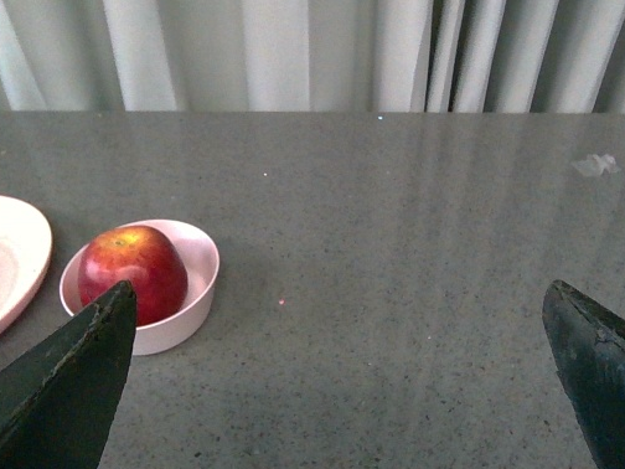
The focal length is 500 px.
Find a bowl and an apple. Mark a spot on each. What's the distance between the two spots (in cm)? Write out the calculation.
Bowl: at (197, 252), depth ~ 42.5 cm
Apple: at (138, 253), depth ~ 35.6 cm
Difference in the image plane ~ 3.0 cm
Depth difference = 42.5 - 35.6 = 6.9 cm
Distance = sqrt(difference in the image plane**2 + depth difference**2) = sqrt(3.0**2 + 6.9**2) = 7.5 cm
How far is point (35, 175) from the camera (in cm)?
58.7
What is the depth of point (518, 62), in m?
0.661
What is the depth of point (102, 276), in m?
0.345
